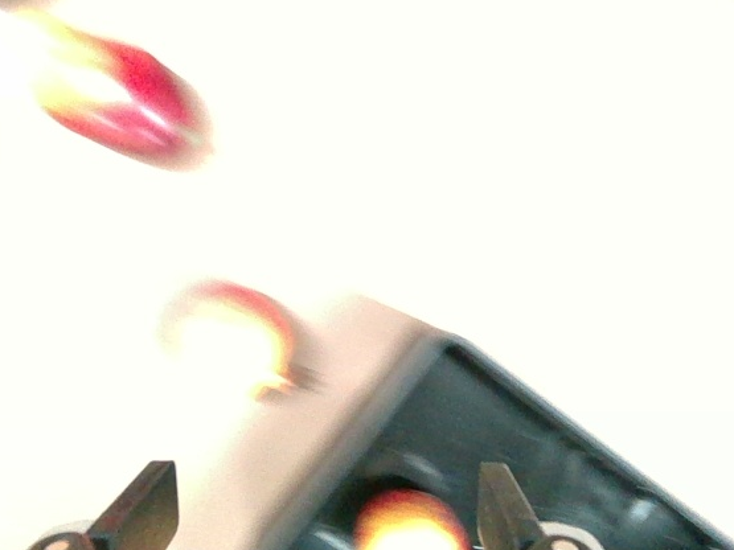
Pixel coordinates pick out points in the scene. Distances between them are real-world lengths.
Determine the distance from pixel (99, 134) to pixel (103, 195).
5.8 cm
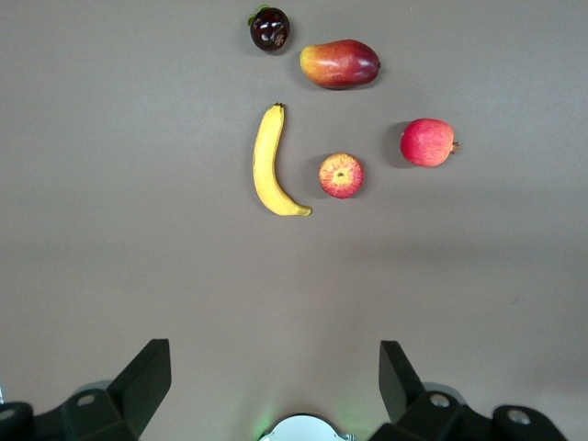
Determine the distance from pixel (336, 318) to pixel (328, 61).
44.8 cm
